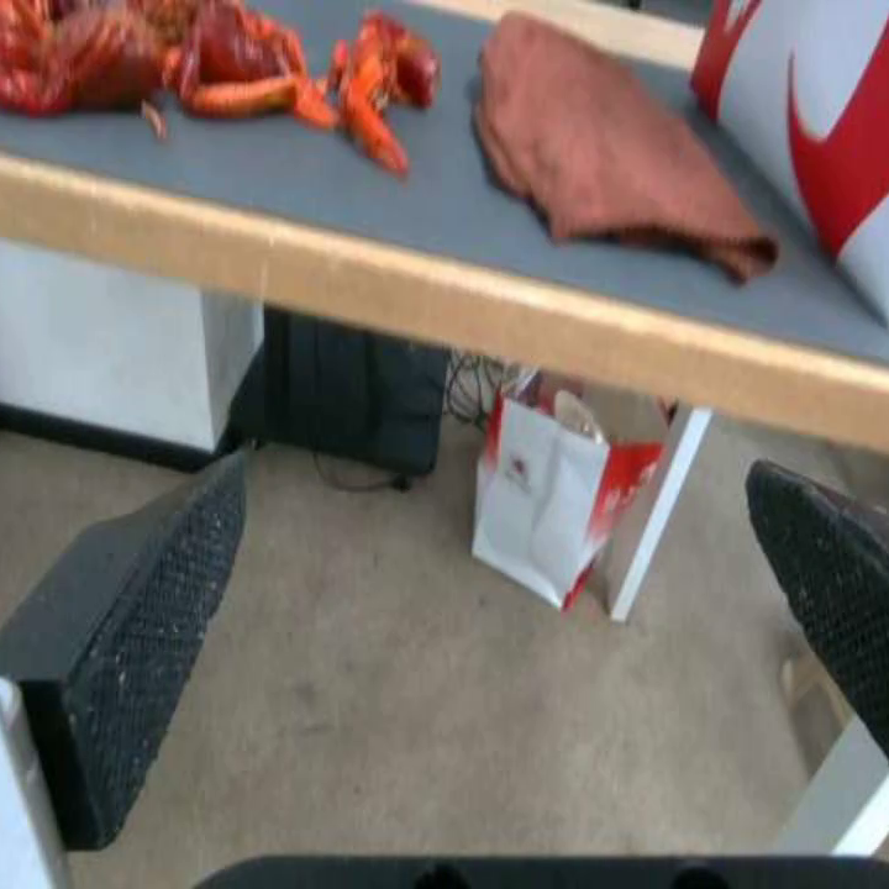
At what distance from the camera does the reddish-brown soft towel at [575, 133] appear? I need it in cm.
Roughly 31.6 centimetres.
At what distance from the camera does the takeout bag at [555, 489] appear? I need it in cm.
Roughly 106.7 centimetres.
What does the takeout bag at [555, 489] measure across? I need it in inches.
Around 10.1 inches, I'd say.
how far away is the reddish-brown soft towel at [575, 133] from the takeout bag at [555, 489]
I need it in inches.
Around 30.8 inches.
